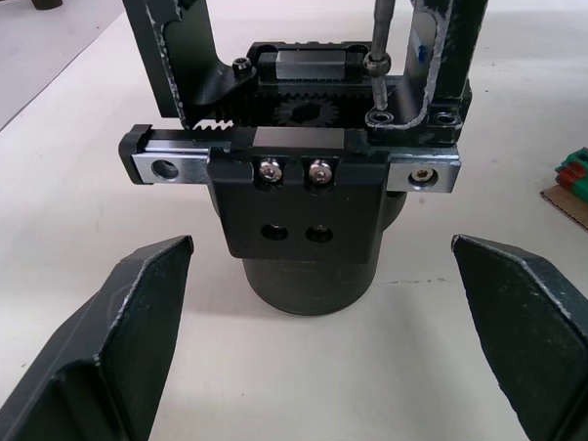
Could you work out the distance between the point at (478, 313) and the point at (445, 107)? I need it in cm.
4.8
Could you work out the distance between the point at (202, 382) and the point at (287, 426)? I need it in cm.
2.8
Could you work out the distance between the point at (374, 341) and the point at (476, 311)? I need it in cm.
3.7
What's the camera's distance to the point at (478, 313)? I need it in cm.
9.0
